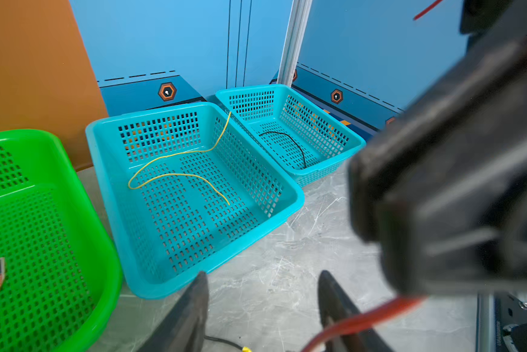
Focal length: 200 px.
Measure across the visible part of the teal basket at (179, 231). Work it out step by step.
True span ≈ 25.9 cm
Edges: (108, 215), (279, 167)
Apparent span = √((279 − 108)² + (215 − 167)²) = 178 px
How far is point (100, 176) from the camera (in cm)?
29.4
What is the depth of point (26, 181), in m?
0.367
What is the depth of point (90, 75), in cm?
38.6
